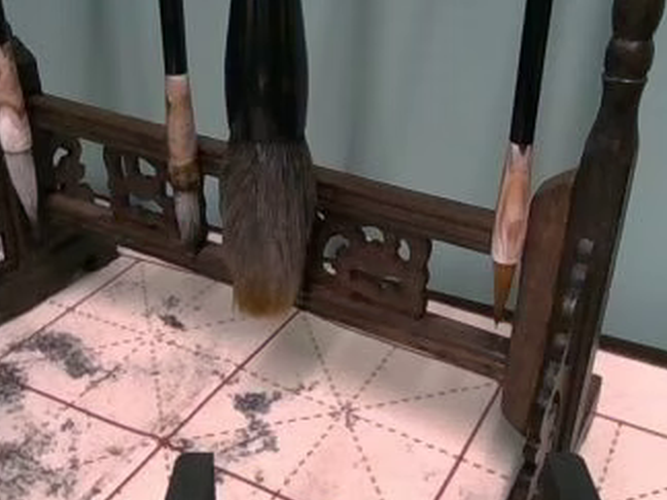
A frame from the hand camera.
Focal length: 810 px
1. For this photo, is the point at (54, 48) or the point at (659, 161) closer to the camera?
The point at (659, 161), by the look of it.
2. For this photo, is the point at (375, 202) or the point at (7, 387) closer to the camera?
The point at (375, 202), by the look of it.
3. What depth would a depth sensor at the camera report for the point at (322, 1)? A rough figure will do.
Roughly 37 cm from the viewpoint.
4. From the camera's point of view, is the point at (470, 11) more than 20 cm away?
yep
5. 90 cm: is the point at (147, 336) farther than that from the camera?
nope
